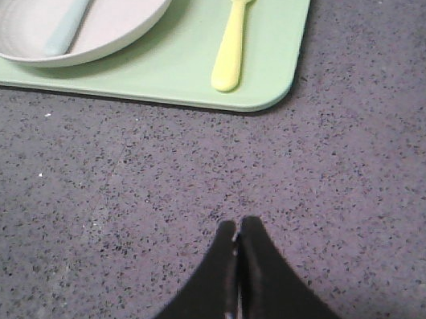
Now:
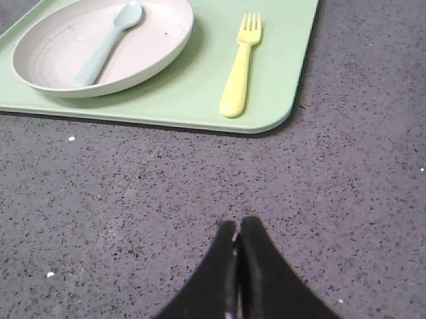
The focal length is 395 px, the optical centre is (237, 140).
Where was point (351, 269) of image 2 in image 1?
[358, 269]
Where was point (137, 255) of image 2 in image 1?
[126, 251]
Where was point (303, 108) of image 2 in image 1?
[304, 79]
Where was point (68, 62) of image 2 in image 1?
[39, 22]
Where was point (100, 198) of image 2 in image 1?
[82, 185]
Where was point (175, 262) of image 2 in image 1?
[167, 260]
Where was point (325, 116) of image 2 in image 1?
[329, 90]
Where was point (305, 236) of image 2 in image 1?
[308, 231]
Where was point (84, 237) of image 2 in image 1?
[67, 231]
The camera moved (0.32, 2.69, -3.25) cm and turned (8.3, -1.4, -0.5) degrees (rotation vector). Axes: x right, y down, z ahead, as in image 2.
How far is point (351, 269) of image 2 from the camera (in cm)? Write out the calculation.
Match in image 1: (358, 269)
Lens distortion: small
Without the rotation = (358, 269) rotated by (-8.3, 1.4, 0.5) degrees = (375, 339)
Disparity in y = 339 - 269 = 70 px
Pixels from centre = 339 - 140 = 199 px
Depth = (focal length · move down - pixels from centre · move ahead) / disparity = (395 · 2.69 - 199 · (-3.25)) / 70 = (1062.55 - (-646.75)) / 70 = 1709.3 / 70 = 24.4 cm
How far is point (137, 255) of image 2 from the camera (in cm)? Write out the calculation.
Match in image 1: (126, 251)
Lens distortion: small
Without the rotation = (126, 251) rotated by (-8.3, 1.4, 0.5) degrees = (129, 314)
Disparity in y = 314 - 255 = 59 px
Pixels from centre = 314 - 140 = 174 px
Depth = (focal length · move down - pixels from centre · move ahead) / disparity = (395 · 2.69 - 174 · (-3.25)) / 59 = (1062.55 - (-565.5)) / 59 = 1628.05 / 59 = 27.6 cm
